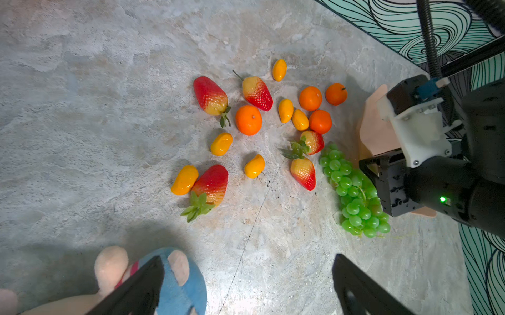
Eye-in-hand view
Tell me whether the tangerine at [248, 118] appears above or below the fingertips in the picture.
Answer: The tangerine at [248, 118] appears above the fingertips in the picture.
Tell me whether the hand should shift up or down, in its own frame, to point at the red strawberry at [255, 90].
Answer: Up.
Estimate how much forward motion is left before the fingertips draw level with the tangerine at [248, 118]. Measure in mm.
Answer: 197 millimeters.
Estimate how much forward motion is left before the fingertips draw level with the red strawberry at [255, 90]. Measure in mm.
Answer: 230 millimeters.
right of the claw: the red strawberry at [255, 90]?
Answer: Yes.
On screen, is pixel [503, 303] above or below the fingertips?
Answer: Pixel [503, 303] appears below the fingertips in the shot.
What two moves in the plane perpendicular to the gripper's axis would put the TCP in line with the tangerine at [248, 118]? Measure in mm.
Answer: Left 1 millimeter / up 22 millimeters.
